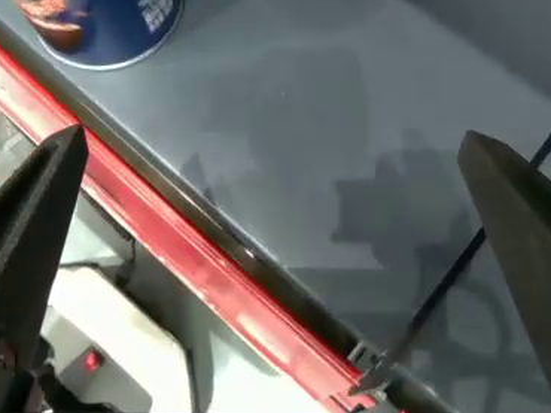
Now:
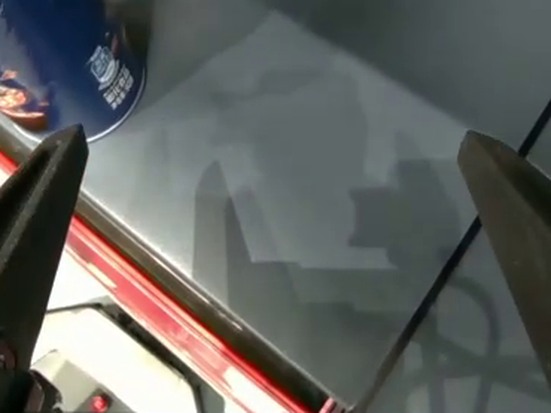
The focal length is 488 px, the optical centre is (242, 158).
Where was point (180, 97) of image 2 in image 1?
[216, 30]
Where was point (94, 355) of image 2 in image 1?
[89, 313]
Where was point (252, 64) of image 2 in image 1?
[293, 1]
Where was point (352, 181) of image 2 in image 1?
[392, 126]
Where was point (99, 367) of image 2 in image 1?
[92, 325]
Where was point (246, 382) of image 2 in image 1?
[272, 322]
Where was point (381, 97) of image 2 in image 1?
[427, 43]
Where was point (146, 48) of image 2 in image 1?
out of view
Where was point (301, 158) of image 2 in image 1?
[340, 100]
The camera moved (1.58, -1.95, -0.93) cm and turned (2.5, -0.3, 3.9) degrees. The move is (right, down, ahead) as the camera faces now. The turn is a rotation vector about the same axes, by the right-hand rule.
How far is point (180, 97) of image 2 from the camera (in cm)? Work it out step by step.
Same point in image 1: (216, 30)
Lens distortion: small
Without the rotation = (216, 30) rotated by (-2.5, 0.3, -3.9) degrees = (211, 54)
Parallax in y = 54 − 97 = -43 px
Pixels from centre = 54 − 158 = -104 px
Depth = (focal length × move down − pixels from centre × move ahead) ÷ parallax = (488 × (-1.95) − (-104) × (-0.93)) ÷ (-43) = (-951.6 − 96.72) ÷ (-43) = -1048.32 ÷ (-43) = 24.4 cm
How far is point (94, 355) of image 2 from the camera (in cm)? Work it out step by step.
Same point in image 1: (89, 313)
Lens distortion: small
Without the rotation = (89, 313) rotated by (-2.5, 0.3, -3.9) degrees = (101, 347)
Parallax in y = 347 − 355 = -8 px, too small to triangulate
Depth by eye ≈ 88.6 cm
